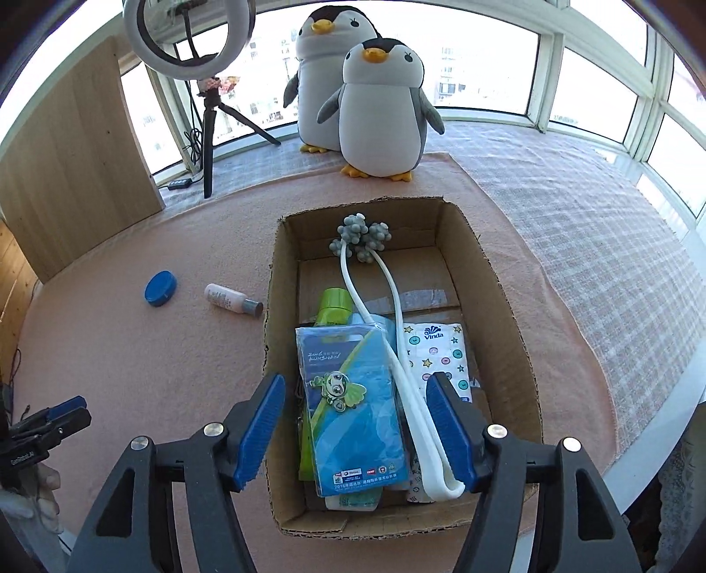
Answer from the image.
the tripod at x=209, y=96 range from camera ... 31 cm
the blue packet at x=356, y=436_width ... 6 cm
the cardboard box depth value ... 27 cm
the bottle at x=229, y=299 compared to the blue packet at x=356, y=436, nearer ... The blue packet
